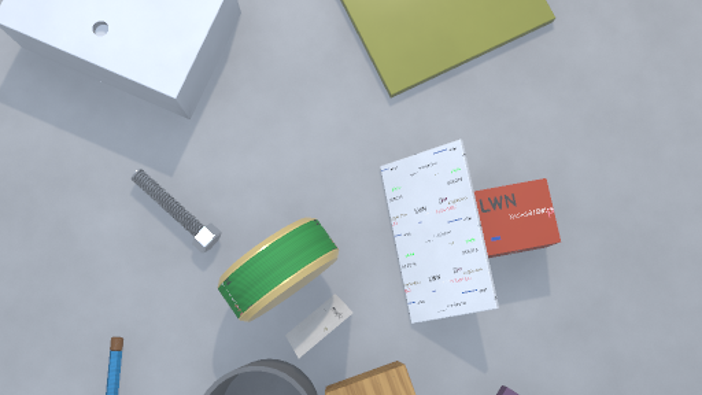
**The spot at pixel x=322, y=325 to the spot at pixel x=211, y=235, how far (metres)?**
0.107

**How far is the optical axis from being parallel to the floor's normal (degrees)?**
10

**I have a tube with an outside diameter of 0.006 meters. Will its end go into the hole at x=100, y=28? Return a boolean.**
true

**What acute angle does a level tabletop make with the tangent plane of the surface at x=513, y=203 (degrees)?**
0

